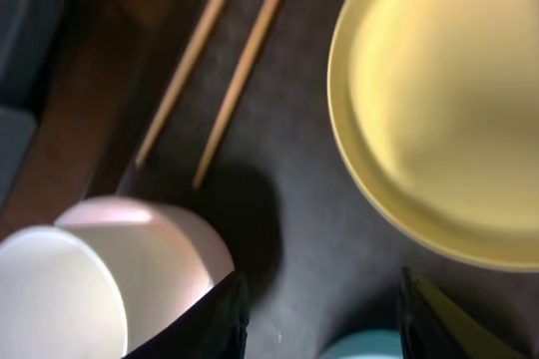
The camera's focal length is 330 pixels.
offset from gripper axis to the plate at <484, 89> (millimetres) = 88 right, 43 up
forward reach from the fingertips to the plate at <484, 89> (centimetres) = 10.3
